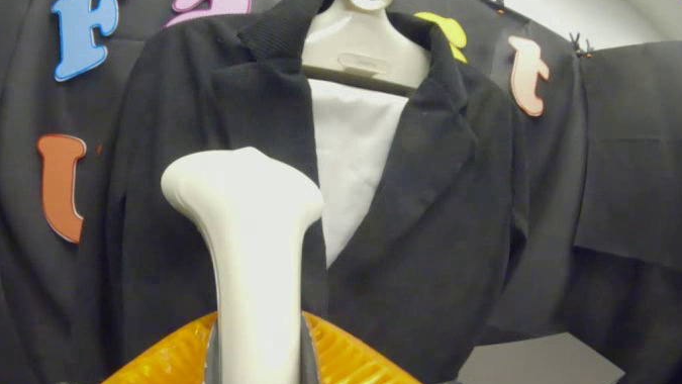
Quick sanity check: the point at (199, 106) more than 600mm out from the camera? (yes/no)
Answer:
No.
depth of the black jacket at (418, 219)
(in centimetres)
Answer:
25.4cm or so.
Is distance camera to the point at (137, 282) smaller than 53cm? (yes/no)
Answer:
Yes.
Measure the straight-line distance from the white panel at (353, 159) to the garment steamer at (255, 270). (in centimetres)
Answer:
Around 16.0cm.
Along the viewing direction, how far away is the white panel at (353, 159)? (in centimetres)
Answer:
26.1cm, roughly.
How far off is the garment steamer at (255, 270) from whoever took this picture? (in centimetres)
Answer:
12.1cm, roughly.
